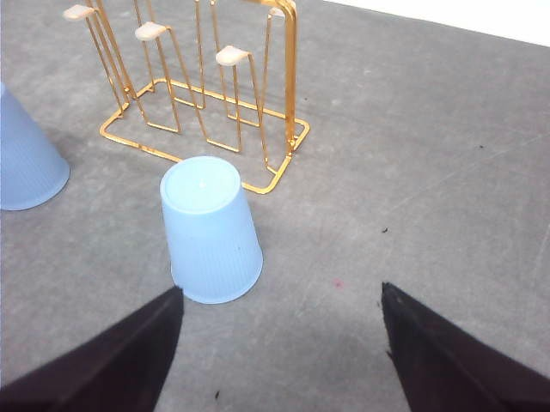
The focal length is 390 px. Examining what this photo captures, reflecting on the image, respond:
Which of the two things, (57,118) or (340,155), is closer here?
(340,155)

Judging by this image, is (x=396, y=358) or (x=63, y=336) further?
(x=63, y=336)

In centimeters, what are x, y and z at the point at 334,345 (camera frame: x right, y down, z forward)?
(4.2, 11.3, 31.2)

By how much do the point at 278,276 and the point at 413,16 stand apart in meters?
0.54

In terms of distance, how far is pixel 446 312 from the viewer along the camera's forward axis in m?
0.33

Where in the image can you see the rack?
(198,94)

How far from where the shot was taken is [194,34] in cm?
61.7

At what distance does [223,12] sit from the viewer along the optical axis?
26.16 inches

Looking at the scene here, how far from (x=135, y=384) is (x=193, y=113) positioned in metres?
0.44

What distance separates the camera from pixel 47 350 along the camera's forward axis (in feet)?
1.01

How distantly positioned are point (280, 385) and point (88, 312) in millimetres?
170

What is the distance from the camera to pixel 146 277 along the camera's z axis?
1.141ft

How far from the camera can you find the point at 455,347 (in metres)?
0.09

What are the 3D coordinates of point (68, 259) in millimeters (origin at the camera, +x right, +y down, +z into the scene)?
(-196, 50, 359)

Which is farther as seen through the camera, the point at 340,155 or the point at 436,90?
the point at 436,90

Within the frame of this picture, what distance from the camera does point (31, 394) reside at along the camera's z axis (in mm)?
68

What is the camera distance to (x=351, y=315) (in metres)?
0.33

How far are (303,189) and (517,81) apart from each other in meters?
0.37
